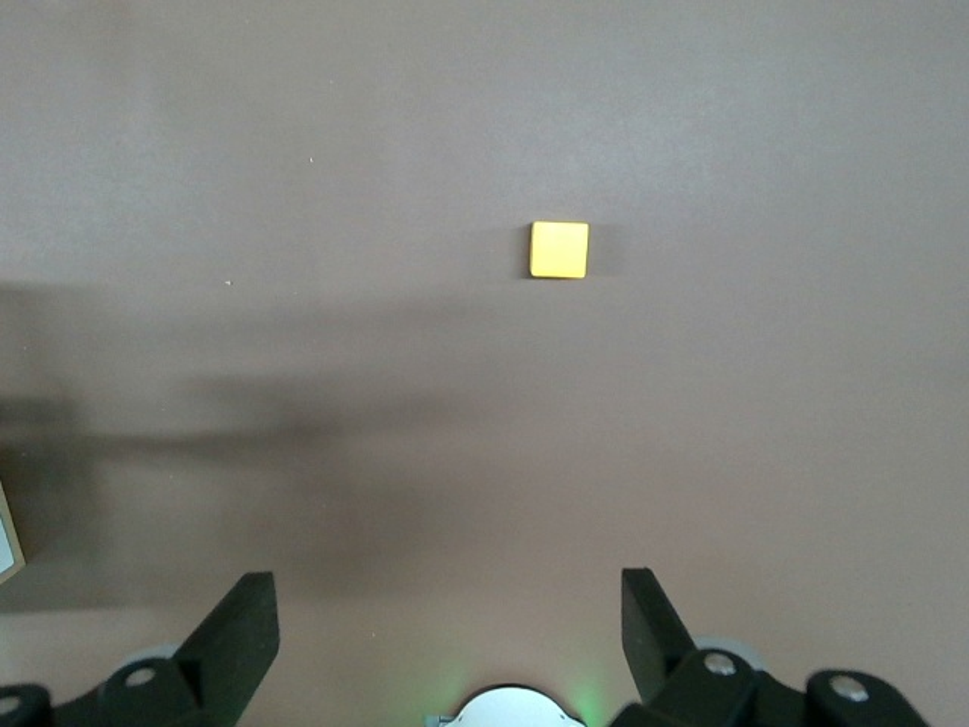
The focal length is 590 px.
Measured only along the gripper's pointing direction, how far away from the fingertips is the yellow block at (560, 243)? 15.7 in
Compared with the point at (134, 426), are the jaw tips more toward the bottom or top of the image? bottom
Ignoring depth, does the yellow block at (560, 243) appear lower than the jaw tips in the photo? no
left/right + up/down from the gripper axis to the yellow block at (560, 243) right by 3.2 in, then up by 5.1 in
